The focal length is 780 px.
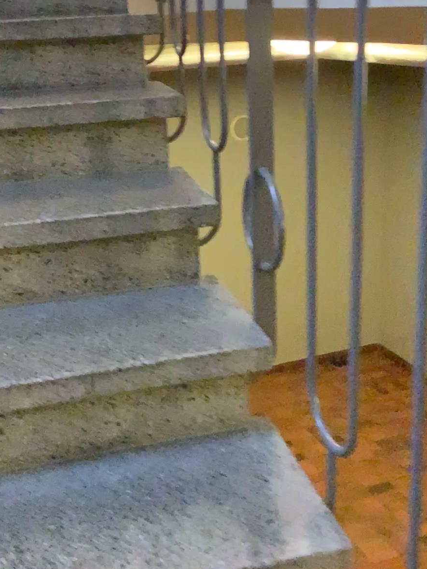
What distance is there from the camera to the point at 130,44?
195 centimetres

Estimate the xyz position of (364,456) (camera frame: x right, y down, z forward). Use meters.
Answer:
(0.21, 0.24, 1.12)

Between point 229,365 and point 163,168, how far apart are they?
61 cm

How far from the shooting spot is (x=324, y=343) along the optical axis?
1514 millimetres

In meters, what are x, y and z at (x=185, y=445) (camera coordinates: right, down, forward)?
(-0.05, 0.27, 1.31)

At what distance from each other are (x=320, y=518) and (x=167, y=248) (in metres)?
0.61

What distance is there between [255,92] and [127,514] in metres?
0.67

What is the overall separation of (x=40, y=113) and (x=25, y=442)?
0.74 meters

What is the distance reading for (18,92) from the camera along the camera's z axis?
1.85 meters

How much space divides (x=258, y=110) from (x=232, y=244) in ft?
1.24

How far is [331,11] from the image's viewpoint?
2.01m

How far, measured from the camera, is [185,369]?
125 cm

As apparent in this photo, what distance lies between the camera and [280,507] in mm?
1137

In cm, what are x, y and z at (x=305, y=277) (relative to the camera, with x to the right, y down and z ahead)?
(14, -1, 122)

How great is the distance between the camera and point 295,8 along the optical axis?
221cm

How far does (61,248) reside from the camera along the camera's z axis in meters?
1.46

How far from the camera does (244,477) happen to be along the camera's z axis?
121cm
